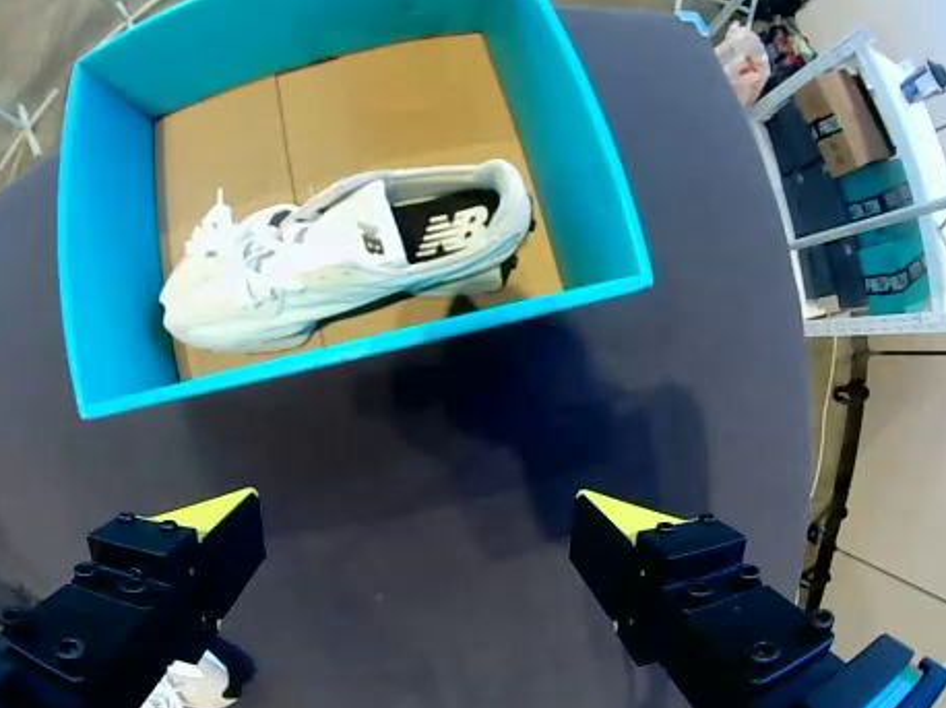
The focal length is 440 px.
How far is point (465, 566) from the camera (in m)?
0.362
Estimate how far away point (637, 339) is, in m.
0.363
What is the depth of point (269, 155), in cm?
35.9
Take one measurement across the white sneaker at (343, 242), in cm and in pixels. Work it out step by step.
True size ~ 8.3 cm
Opposite edges: (333, 185), (356, 311)
Apparent size = sqrt((356 - 333)**2 + (311 - 185)**2) = 128 px
